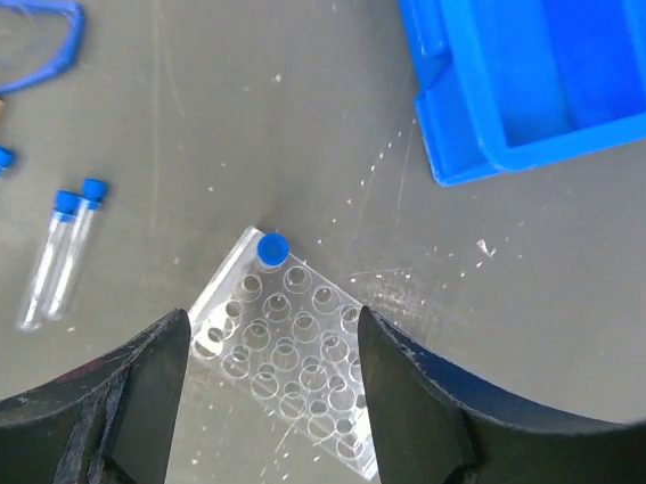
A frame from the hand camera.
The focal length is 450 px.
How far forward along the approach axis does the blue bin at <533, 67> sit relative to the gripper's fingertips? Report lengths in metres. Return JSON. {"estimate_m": 0.173}
